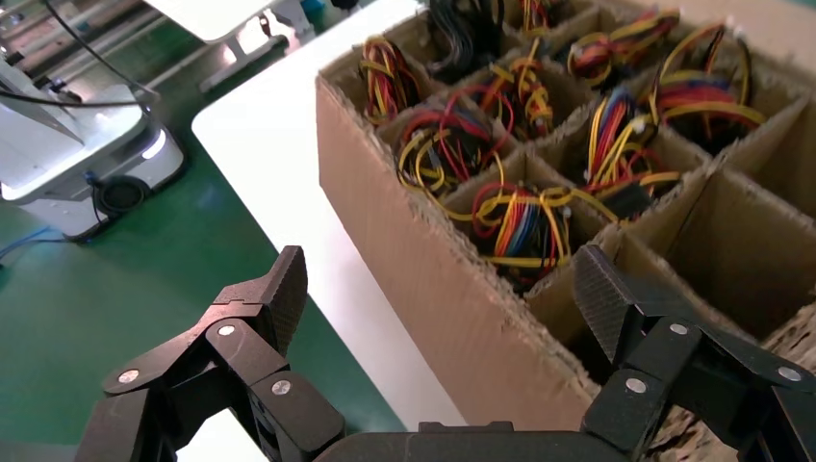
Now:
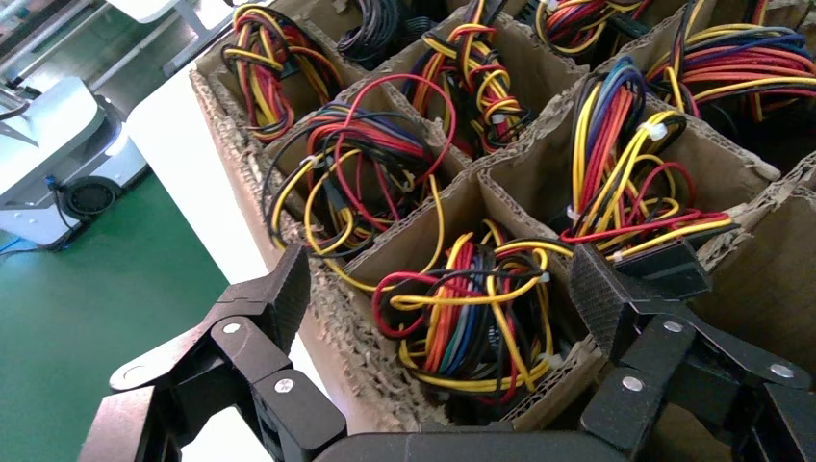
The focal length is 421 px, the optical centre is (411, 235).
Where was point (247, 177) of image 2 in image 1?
[370, 144]
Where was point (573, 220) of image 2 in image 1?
[587, 179]
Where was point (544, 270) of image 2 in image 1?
[568, 205]
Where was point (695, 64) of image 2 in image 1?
[666, 93]
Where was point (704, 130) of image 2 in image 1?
[669, 134]
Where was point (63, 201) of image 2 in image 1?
[97, 196]
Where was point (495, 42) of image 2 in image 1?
[538, 73]
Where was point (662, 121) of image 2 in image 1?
[643, 122]
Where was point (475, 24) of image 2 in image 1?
[530, 59]
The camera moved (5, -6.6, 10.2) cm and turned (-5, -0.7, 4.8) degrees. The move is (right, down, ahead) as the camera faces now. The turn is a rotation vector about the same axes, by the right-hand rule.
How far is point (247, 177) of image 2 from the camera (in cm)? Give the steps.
Same point in image 1: (370, 144)
Lens distortion: small
With the camera's turn undone = (370, 144) rotated by (5, 0.7, -4.8) degrees = (365, 109)
Shift in x = 365 − 247 = 118 px
Pixels from centre = 365 − 411 = -46 px
Depth = (focal length × move right − pixels from centre × move ahead) / shift = (421 × 5 − (-46) × 10.2) / 118 = (2105 − (-469.2)) / 118 = 2574.2 / 118 = 21.8 cm
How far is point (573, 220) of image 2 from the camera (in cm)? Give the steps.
Same point in image 1: (587, 179)
Lens distortion: small
With the camera's turn undone = (587, 179) rotated by (5, 0.7, -4.8) degrees = (589, 126)
Shift in y = 126 − 220 = -94 px
Pixels from centre = 126 − 235 = -109 px
Depth = (focal length × move down − pixels from centre × move ahead) / shift = (421 × (-6.6) − (-109) × 10.2) / (-94) = (-2778.6 − (-1111.8)) / (-94) = -1666.8 / (-94) = 17.7 cm
